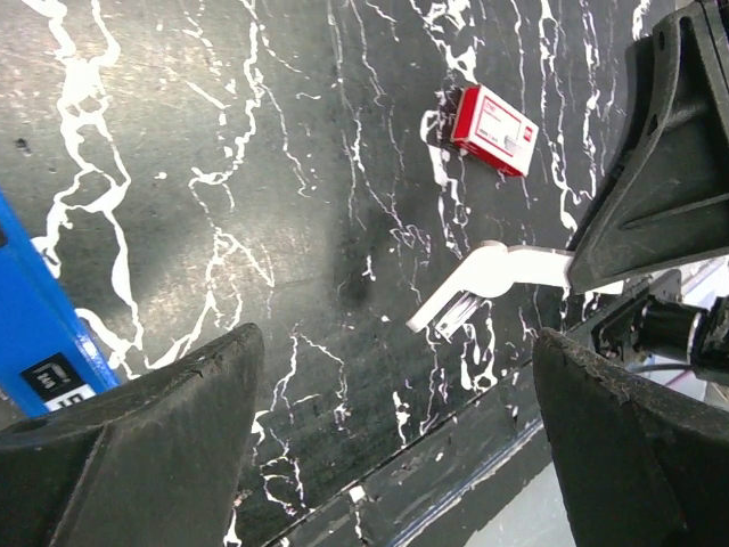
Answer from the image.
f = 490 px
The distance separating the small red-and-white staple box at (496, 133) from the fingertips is 8.7 inches.
